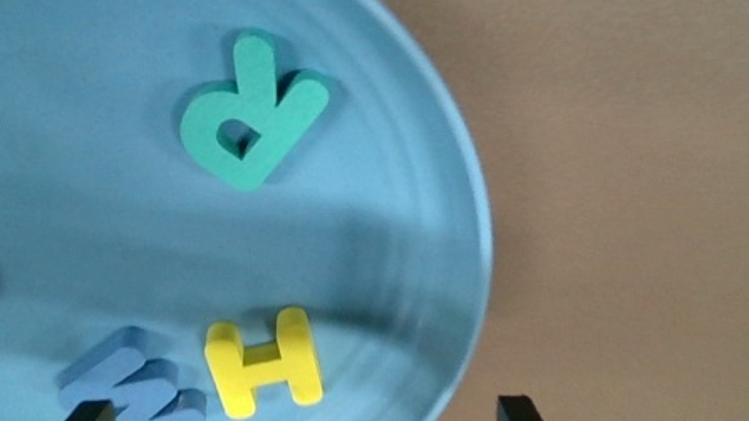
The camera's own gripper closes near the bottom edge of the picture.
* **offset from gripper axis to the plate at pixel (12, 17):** 64 millimetres left, 95 millimetres up.
